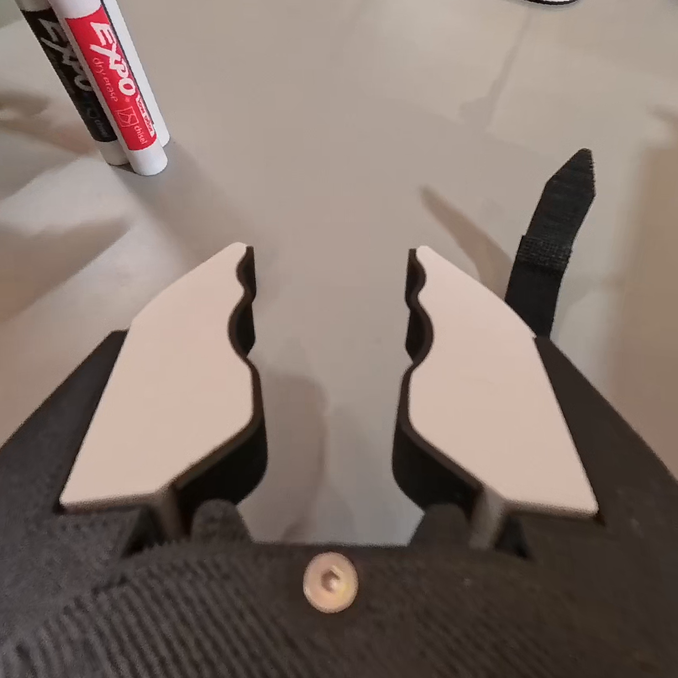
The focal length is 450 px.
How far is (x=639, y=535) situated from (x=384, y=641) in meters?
0.04

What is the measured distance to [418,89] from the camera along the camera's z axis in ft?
0.83

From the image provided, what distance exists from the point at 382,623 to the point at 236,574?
0.02m

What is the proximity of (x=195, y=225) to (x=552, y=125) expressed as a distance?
8.20 inches

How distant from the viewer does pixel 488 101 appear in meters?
0.25

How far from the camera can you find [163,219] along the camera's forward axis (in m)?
0.21

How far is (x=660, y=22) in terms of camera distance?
0.941 ft

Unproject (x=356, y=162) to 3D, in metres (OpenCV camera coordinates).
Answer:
(0.009, -0.098, 0.229)

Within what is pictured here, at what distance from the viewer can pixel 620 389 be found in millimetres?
184

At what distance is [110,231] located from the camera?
208 millimetres

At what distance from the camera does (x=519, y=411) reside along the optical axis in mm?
80

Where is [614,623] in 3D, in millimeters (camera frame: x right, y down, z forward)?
(30, 30, 54)

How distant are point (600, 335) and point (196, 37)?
0.30 metres

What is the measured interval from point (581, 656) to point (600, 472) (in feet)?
0.09

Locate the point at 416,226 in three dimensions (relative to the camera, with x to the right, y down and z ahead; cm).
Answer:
(3.8, -5.7, 21.4)

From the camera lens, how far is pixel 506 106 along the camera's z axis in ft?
0.82

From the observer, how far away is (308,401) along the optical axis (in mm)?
179
